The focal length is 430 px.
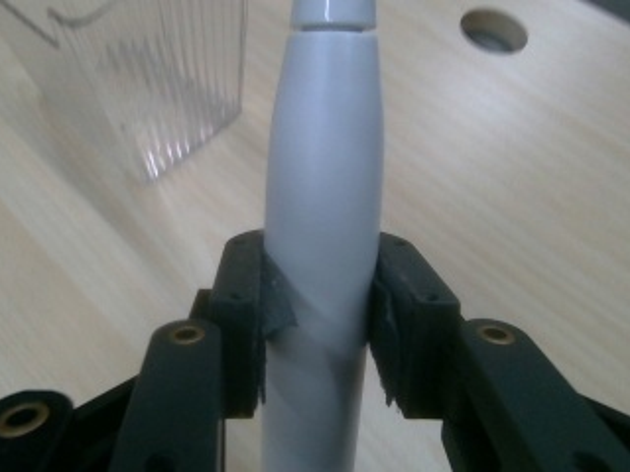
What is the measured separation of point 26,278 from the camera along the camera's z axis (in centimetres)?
19.9

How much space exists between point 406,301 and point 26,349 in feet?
0.618

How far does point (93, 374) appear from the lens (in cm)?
18.5

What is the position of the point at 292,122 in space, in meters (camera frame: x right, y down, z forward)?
(-0.004, -0.021, 0.081)

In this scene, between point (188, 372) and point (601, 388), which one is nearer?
point (188, 372)

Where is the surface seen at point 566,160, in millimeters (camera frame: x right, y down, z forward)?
(154, -47, 279)

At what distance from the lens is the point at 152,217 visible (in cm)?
22.3

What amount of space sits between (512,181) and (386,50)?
124 millimetres

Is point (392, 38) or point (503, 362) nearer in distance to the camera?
point (503, 362)

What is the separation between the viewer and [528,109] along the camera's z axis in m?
0.295

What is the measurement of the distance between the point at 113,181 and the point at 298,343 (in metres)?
0.185

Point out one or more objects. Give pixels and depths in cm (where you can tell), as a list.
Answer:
- ribbed clear cup [154,79]
- toothbrush [325,185]: 8.1 cm

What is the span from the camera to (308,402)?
9.2 centimetres

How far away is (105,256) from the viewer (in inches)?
8.24

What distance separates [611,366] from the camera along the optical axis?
223 millimetres

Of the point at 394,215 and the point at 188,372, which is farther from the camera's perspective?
the point at 394,215

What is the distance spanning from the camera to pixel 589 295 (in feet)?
0.784

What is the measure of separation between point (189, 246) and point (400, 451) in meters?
0.138
